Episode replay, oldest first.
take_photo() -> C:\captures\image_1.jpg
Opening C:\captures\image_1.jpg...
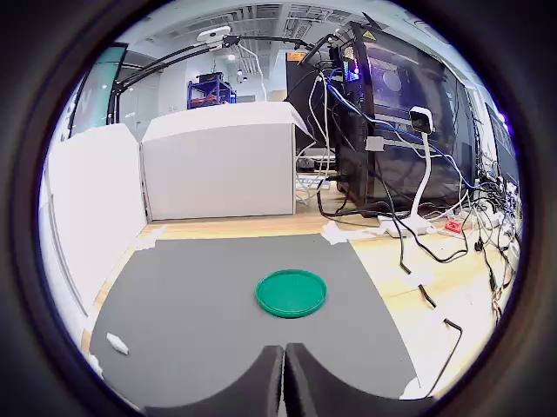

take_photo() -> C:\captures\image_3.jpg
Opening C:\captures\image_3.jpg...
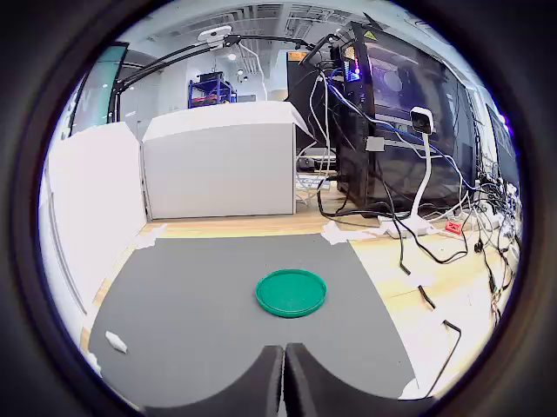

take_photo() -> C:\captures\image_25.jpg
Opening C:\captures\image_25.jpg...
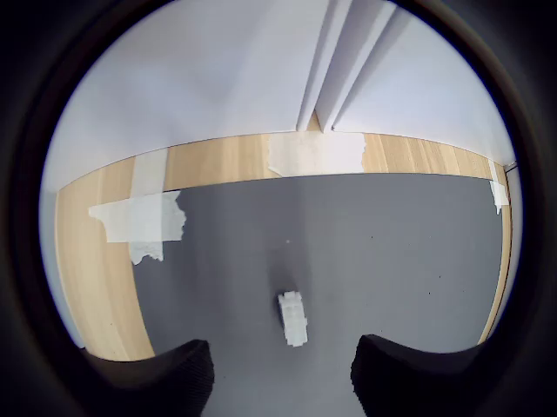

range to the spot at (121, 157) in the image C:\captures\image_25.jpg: 13.6 cm
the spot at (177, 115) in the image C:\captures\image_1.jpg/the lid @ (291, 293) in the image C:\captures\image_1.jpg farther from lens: the spot at (177, 115) in the image C:\captures\image_1.jpg
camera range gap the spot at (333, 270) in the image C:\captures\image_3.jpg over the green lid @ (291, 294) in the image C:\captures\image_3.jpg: 4.7 cm
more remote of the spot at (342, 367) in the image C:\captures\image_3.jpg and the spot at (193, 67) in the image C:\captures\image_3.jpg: the spot at (193, 67) in the image C:\captures\image_3.jpg
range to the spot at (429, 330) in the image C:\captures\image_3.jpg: 18.9 cm
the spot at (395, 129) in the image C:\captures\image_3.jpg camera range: 41.6 cm
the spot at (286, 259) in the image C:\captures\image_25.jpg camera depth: 13.6 cm
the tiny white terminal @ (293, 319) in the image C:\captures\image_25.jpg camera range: 10.9 cm
